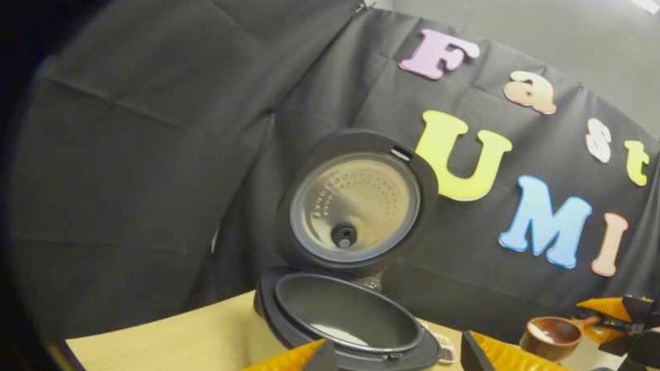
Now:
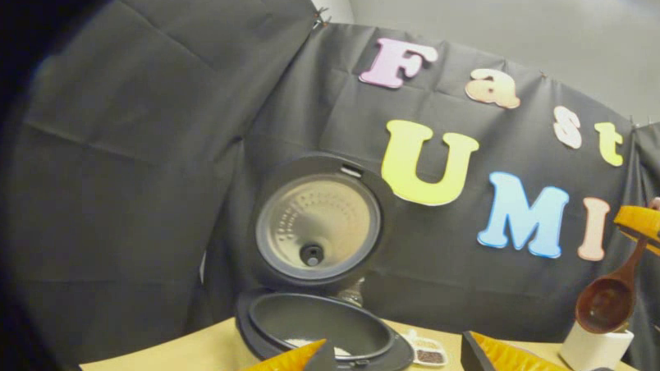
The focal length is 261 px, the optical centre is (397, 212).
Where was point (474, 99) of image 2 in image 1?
[511, 100]
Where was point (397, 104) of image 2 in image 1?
[435, 95]
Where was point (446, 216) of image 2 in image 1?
[472, 213]
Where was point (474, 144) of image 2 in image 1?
[508, 145]
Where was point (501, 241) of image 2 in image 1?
[521, 245]
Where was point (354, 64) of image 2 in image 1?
[395, 51]
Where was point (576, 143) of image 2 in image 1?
[605, 157]
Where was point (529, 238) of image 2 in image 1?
[548, 245]
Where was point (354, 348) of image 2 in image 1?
[379, 340]
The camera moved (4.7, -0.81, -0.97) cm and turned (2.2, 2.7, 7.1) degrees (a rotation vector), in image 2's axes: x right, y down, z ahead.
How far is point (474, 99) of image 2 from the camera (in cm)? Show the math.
In image 1: (511, 100)
Lens distortion: too large to triangulate
Estimated depth: about 104.3 cm
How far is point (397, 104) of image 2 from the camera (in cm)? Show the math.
In image 1: (435, 95)
Lens distortion: too large to triangulate
Estimated depth: about 100.2 cm
